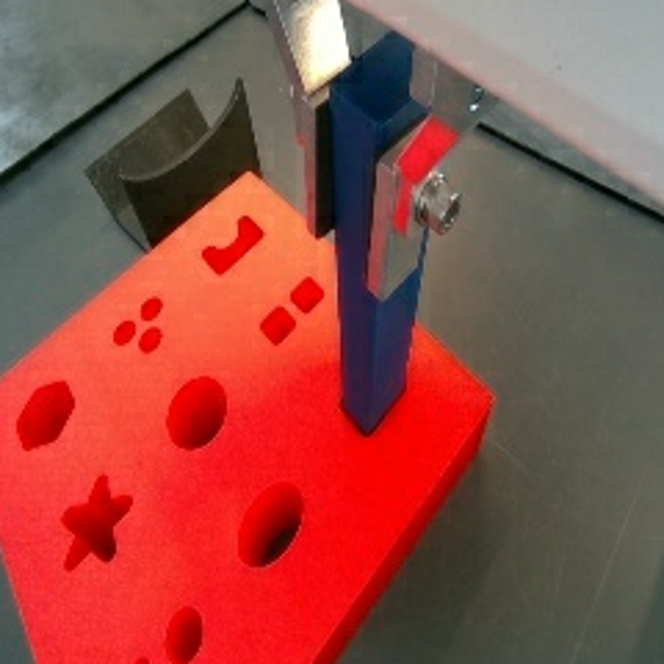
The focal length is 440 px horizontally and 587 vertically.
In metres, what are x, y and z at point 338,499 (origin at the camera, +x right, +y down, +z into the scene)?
(0.004, 0.064, 0.220)

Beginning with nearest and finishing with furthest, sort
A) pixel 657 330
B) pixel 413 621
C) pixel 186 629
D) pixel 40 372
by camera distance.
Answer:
pixel 186 629
pixel 413 621
pixel 40 372
pixel 657 330

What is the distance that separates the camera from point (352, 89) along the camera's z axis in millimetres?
118

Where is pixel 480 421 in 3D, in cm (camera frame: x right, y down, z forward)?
(8.0, 3.6, 23.2)

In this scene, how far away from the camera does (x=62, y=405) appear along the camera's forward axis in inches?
10.99

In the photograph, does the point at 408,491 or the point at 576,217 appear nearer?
the point at 408,491

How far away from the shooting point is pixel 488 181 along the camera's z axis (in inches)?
15.25

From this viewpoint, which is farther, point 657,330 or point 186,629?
point 657,330

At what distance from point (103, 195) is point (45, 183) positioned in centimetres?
10.6

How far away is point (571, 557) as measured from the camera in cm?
24.2

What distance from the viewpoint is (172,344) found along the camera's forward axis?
27.5 centimetres

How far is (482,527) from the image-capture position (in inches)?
10.00

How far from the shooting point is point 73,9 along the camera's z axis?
491mm

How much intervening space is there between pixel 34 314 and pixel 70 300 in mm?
31

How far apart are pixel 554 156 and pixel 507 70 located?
37.2cm

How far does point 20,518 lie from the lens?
23.1cm

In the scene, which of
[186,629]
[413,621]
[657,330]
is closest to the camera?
[186,629]

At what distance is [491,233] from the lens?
35.9 cm

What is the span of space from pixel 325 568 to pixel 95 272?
301mm

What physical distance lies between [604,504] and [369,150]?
0.758 feet

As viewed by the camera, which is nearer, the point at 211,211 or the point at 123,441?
the point at 123,441

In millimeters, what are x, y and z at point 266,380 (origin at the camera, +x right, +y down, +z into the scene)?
(-38, 21, 256)

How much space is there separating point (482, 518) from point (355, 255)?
0.165 meters
